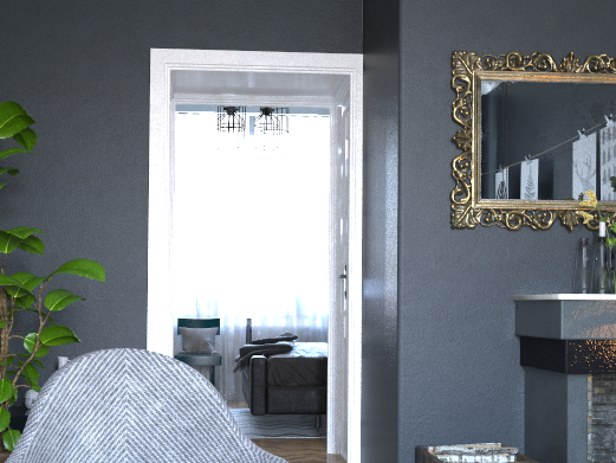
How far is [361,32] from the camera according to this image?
5.75 meters

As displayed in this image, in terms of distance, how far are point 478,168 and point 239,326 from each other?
19.1ft

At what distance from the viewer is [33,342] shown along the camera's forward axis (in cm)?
449

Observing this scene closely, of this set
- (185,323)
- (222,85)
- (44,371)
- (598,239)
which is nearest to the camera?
(598,239)

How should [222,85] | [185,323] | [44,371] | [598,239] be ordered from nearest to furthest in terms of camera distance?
[598,239]
[44,371]
[222,85]
[185,323]

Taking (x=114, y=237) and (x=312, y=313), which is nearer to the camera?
(x=114, y=237)

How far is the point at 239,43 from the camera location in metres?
5.68

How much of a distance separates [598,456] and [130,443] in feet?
8.86

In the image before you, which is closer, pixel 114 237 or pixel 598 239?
pixel 598 239

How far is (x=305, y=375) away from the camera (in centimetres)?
742

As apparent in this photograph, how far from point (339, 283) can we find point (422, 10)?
234cm

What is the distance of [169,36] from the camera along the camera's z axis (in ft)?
18.6

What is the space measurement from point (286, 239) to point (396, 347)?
571 cm

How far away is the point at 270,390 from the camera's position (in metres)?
7.29

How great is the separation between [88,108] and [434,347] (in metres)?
2.32

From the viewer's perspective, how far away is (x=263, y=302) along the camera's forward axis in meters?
10.1

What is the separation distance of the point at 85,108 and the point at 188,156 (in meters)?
4.57

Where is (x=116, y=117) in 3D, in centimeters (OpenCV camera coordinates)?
(-102, -60, 560)

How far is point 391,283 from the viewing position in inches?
184

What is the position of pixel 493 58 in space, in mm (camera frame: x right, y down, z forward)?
(811, -752, 4632)

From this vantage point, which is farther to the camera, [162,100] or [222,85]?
[222,85]

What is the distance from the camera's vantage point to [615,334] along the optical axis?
13.0ft

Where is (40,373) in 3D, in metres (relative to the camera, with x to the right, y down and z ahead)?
(-1.40, 0.75, 5.46)
